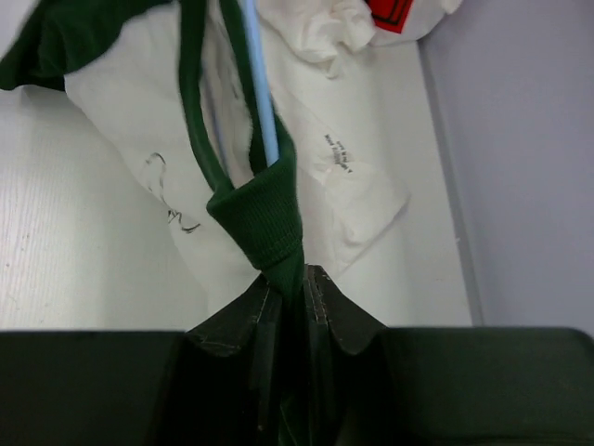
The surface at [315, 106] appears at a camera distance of 56 centimetres.
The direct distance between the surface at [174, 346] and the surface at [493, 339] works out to 3 centimetres.
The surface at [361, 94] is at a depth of 59 centimetres.
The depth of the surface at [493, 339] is 3 centimetres.
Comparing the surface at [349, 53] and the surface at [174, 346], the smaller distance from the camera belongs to the surface at [174, 346].
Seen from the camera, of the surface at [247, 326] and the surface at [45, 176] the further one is the surface at [45, 176].
